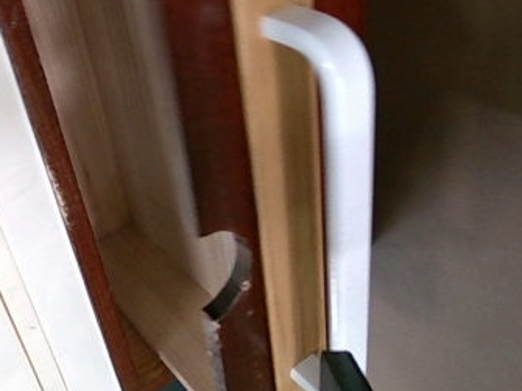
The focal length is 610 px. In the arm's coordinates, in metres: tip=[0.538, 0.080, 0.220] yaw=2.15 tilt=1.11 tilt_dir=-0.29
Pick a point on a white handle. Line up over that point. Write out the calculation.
White handle: pixel (328, 44)
Where the gripper would land: (334, 214)
Error right in the picture ≈ -0.018 m
Error up in the picture ≈ 0.053 m
Picture right, in the arm's axes = (cos(yaw), sin(yaw)) = (cos(2.15), sin(2.15)) = (-0.547, 0.837)
Picture up, in the arm's axes = (-sin(yaw), cos(yaw)) = (-0.837, -0.547)
Move = error right × picture right + error up × picture up = -0.018 × (-0.547, 0.837) + 0.053 × (-0.837, -0.547) = (-0.035, -0.044) m
Target = tip + move = (0.538, 0.080) + (-0.035, -0.044) = (0.503, 0.036) m
Length of the move = √((-0.035)² + (-0.044)²) = 0.056 m
Already lined up (within 0.02 m)? 0.056 ≥ 0.02, so no
